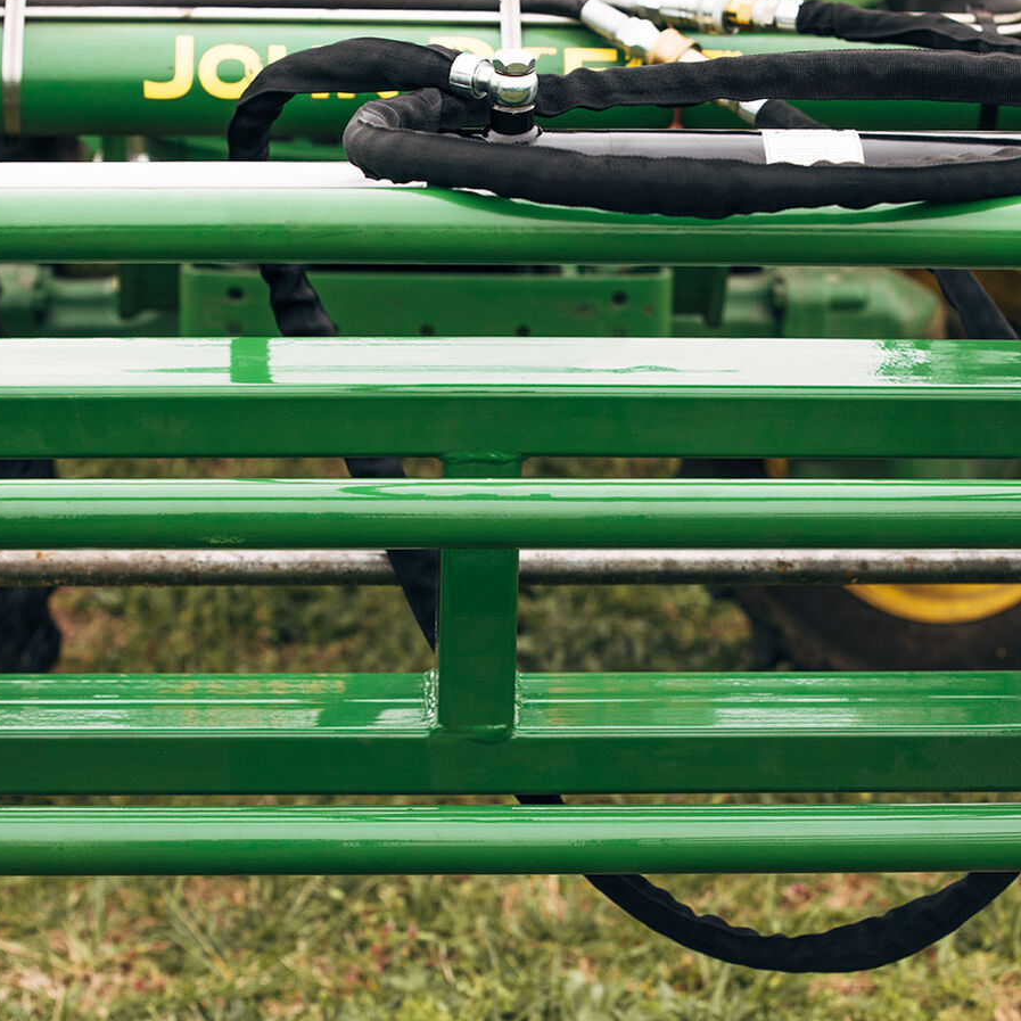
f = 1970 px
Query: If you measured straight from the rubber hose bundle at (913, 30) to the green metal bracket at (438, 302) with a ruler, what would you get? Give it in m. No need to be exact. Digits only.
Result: 0.6
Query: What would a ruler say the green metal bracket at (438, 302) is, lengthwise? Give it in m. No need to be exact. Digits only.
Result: 0.5
